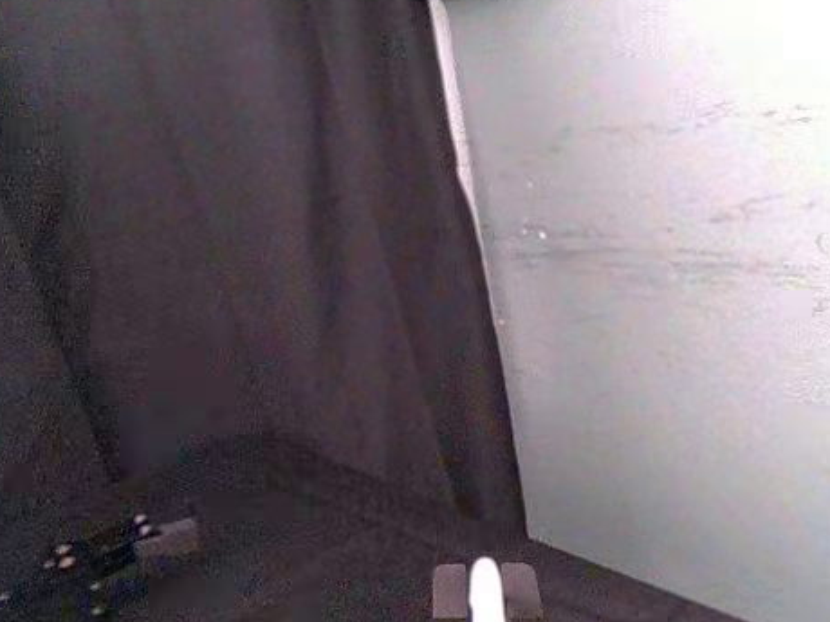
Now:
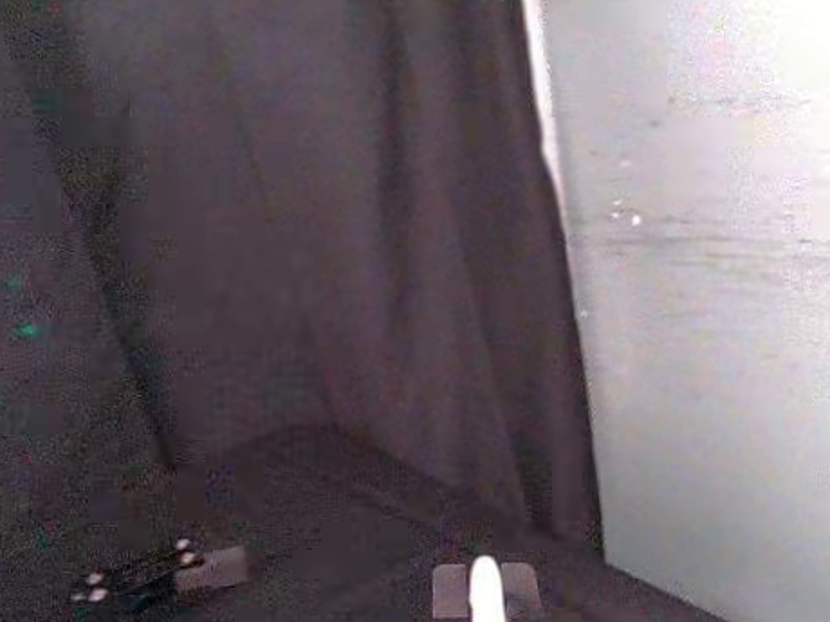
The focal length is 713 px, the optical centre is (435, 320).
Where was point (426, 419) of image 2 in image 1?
[358, 422]
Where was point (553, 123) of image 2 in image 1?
[466, 150]
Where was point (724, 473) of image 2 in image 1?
[627, 457]
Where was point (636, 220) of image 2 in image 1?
[542, 235]
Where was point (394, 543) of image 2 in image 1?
[334, 529]
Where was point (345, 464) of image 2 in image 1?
[285, 465]
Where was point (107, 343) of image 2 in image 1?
[51, 360]
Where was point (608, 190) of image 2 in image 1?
[517, 209]
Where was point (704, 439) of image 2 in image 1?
[609, 427]
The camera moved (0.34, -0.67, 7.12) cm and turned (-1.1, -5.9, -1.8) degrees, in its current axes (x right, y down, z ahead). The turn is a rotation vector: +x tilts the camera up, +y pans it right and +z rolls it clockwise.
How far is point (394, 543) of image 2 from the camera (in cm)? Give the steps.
In image 1: (334, 529)
Lens distortion: small
With the camera's turn undone = (334, 529) rotated by (1.1, 5.9, 1.8) degrees = (402, 510)
Disparity in y = 510 - 543 = -33 px
Pixels from centre = 510 - 320 = 190 px
Depth = (focal length * move down - pixels from centre * move ahead) / disparity = (713 * (-0.67) - 190 * 7.12) / (-33) = (-477.71 - 1352.8) / (-33) = -1830.51 / (-33) = 55.5 cm
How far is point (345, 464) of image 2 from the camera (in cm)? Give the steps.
In image 1: (285, 465)
Lens distortion: small
With the camera's turn undone = (285, 465) rotated by (1.1, 5.9, 1.8) degrees = (357, 445)
Disparity in y = 445 - 464 = -19 px
Pixels from centre = 445 - 320 = 125 px
Depth = (focal length * move down - pixels from centre * move ahead) / disparity = (713 * (-0.67) - 125 * 7.12) / (-19) = (-477.71 - 890) / (-19) = -1367.71 / (-19) = 72.0 cm
